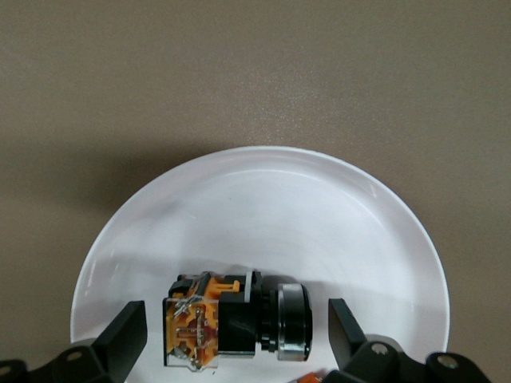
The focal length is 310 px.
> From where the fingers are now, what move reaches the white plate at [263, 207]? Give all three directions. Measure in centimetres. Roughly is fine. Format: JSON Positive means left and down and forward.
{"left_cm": -1, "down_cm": -5, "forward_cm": 0}
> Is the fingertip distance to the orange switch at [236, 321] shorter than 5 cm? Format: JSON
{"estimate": true}
